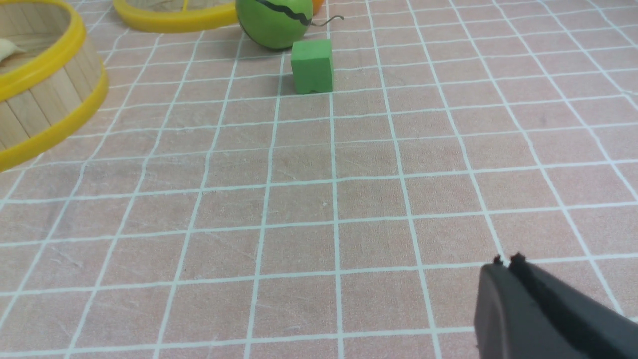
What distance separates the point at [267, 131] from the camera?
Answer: 37.8 centimetres
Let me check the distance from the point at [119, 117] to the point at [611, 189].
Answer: 39.6 centimetres
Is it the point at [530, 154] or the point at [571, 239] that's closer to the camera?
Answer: the point at [571, 239]
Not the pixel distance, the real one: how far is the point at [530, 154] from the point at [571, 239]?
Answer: 8.0 centimetres
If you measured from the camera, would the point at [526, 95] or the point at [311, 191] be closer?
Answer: the point at [311, 191]
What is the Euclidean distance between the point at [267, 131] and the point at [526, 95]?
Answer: 22.2 centimetres
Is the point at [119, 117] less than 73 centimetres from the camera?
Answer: yes
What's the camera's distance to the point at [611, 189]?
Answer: 30.0 centimetres
